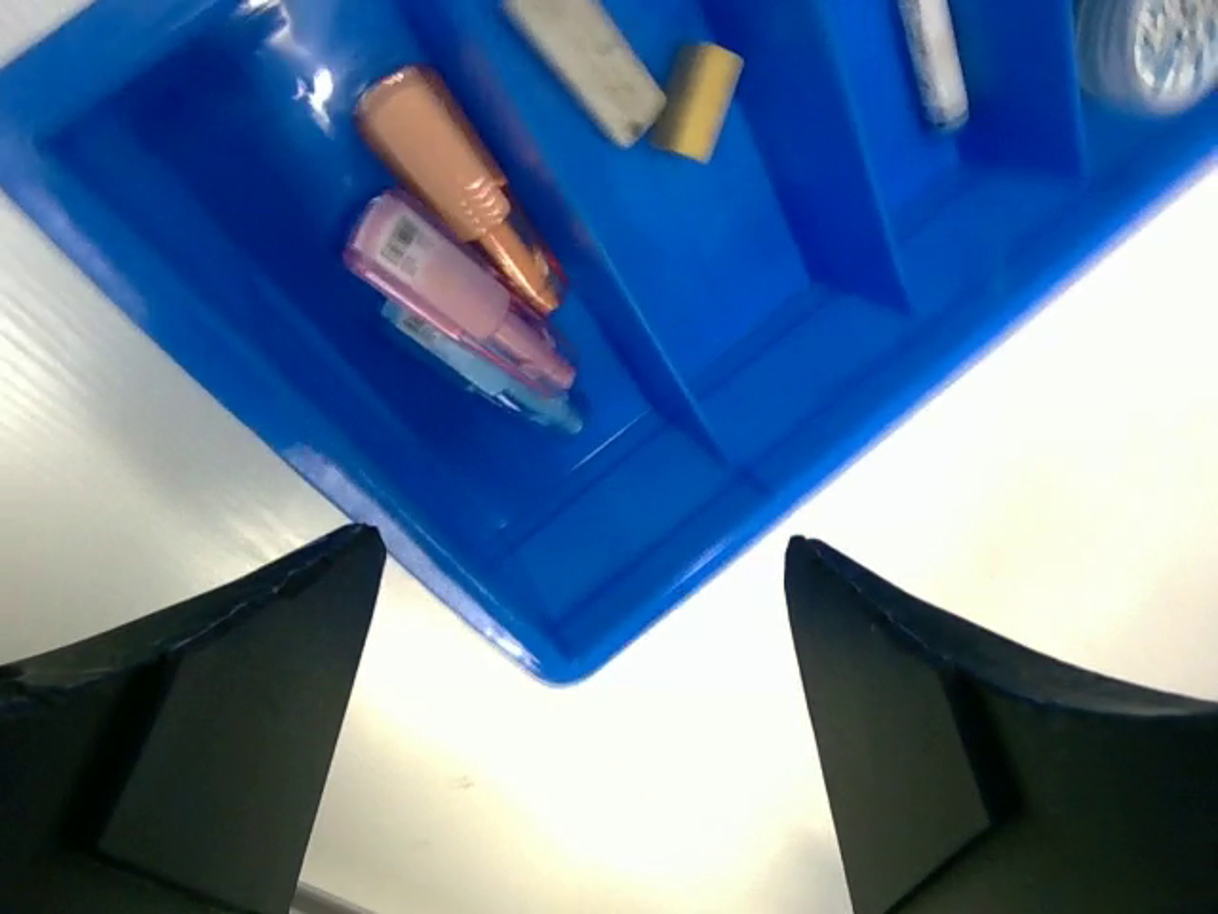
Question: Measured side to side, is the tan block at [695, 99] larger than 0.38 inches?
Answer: yes

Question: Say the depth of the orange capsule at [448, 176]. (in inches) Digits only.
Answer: 8.4

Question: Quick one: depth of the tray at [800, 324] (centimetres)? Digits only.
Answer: 28.9

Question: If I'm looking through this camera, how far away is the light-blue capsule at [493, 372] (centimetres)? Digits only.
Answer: 24.4

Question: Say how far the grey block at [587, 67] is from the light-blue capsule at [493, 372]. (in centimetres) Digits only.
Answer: 9.6

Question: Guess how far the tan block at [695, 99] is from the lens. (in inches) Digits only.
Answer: 9.1

